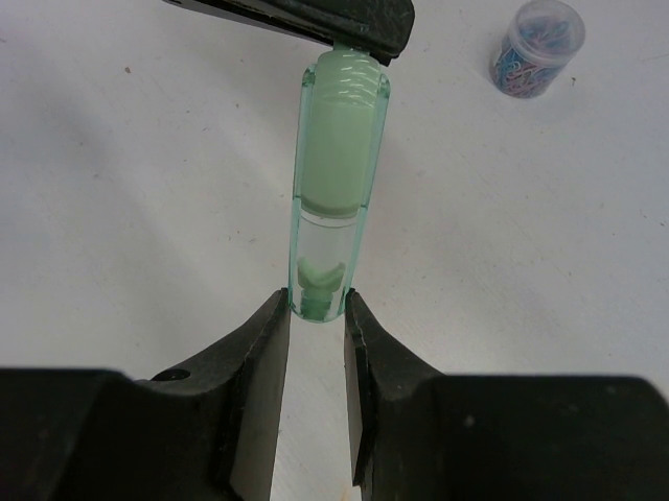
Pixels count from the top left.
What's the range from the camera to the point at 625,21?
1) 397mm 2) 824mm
1
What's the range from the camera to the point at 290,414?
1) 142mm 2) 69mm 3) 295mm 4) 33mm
3
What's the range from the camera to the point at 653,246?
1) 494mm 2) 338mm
2
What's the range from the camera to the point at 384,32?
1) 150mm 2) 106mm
2
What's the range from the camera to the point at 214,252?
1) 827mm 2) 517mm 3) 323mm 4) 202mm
3
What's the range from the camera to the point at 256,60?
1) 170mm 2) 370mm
2
